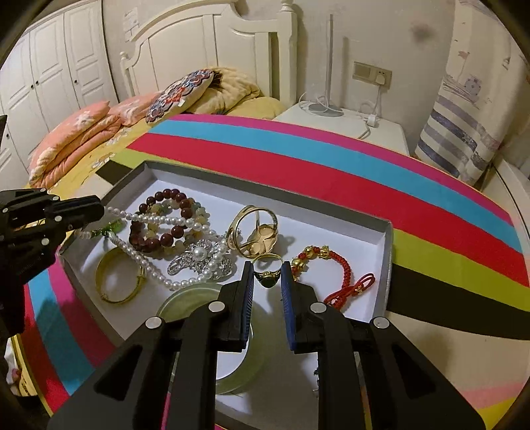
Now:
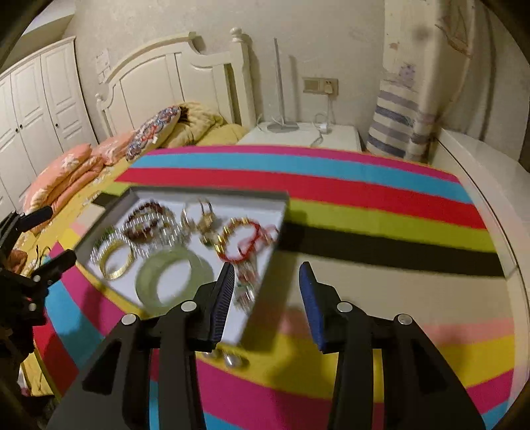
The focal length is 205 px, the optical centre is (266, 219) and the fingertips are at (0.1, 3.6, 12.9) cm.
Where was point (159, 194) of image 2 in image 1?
[188, 179]
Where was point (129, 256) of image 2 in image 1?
[138, 276]
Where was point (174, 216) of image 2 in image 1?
[210, 220]
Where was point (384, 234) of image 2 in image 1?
[465, 286]
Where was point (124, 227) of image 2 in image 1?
[133, 225]
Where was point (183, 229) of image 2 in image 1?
[226, 249]
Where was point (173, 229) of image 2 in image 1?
[209, 245]
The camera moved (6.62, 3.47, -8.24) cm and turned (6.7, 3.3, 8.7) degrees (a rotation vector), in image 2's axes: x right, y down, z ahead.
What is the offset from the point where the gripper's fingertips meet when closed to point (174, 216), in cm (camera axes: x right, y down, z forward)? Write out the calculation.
Match in image 1: (210, 220)
Lens distortion: small
Corrected for the turn = (210, 220) rotated by (-6.7, -3.3, -8.7) degrees = (199, 254)
Parallax in y = 254 − 216 = 38 px
Pixels from centre = 254 − 219 = 35 px
Depth = (focal length × move down − pixels from centre × move ahead) / parallax = (205 × 3.47 − 35 × (-8.24)) / 38 = (711.35 − (-288.4)) / 38 = 999.75 / 38 = 26.3 cm
Right of the camera ≈ -12.7 cm
Down from the camera ≈ -0.4 cm
Offset = (right, down, depth) − fingertips = (-12.7, -0.4, 26.3) − (0.1, 3.6, 12.9) = (-12.8, -4.0, 13.4) cm
Between the fingers? no
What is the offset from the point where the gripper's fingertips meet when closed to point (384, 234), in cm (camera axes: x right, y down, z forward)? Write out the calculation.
Match in image 1: (465, 286)
Lens distortion: too large to triangulate
Depth by eye ≈ 21.0 cm
Right of the camera ≈ 13.7 cm
Down from the camera ≈ 1.7 cm
Offset = (right, down, depth) − fingertips = (13.7, 1.7, 21.0) − (0.1, 3.6, 12.9) = (13.6, -1.9, 8.1) cm
Between the fingers? no
